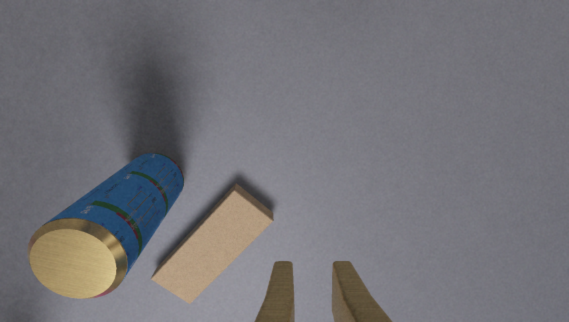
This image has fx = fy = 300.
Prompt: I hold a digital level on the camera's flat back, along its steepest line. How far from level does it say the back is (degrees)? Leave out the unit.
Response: 18

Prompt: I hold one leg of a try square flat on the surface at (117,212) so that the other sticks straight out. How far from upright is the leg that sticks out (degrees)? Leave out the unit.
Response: 90

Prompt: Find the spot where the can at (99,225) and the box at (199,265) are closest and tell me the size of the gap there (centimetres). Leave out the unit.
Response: 3

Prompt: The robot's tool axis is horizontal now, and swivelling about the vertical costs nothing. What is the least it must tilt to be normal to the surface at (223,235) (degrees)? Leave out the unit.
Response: 90

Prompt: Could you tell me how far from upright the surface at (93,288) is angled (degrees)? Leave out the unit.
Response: 90

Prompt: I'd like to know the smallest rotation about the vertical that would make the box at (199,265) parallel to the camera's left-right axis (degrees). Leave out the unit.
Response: 47

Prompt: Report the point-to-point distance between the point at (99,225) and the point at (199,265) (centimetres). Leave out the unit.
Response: 16

